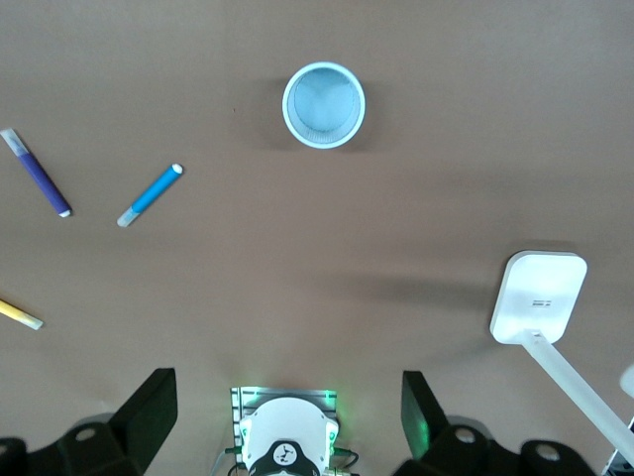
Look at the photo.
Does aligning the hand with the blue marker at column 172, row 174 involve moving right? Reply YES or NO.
NO

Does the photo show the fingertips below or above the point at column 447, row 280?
below

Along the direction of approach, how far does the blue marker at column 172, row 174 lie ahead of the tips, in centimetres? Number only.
38.8

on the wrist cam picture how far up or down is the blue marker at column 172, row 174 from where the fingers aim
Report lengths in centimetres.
10.7 up

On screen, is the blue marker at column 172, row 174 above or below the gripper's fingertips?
above

